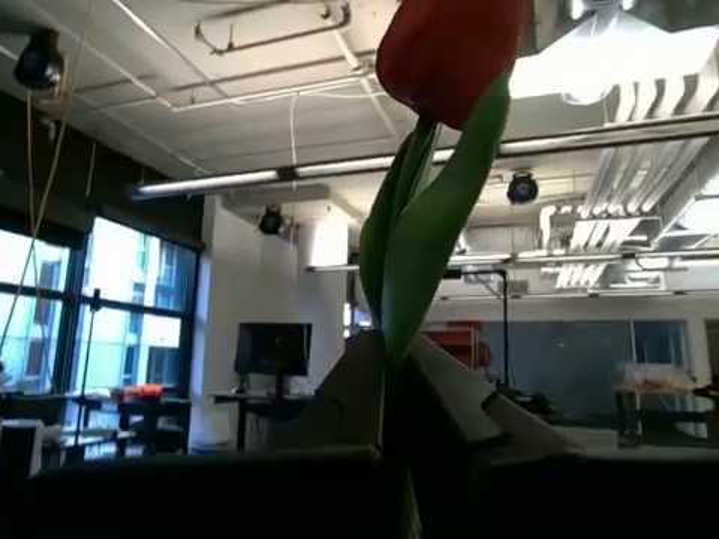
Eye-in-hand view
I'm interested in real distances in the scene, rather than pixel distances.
From pixel 325,231, how far is pixel 283,273? Round it.
Answer: I'd say 0.7 m.
Checking: how far is pixel 363,104 from pixel 216,30? Round it.
Answer: About 1.0 m, straight-line.
Looking at this photo, what's the depth of pixel 718,160? Round it.
Answer: 3.4 m.
Depth reading at pixel 559,291? Round it.
Answer: It's roughly 4.8 m from the lens.
Pixel 559,291 is how far from pixel 718,160? Round it.
Answer: Around 1.8 m, point to point.
how far away is pixel 363,104 from the camera in this shot
Round it.
Answer: I'd estimate 3.3 m.
depth from camera for pixel 216,30
Round it.
Answer: Depth: 2.7 m.
For pixel 265,407 and pixel 283,273, whose distance to the camera is larger?
Answer: That's pixel 283,273.
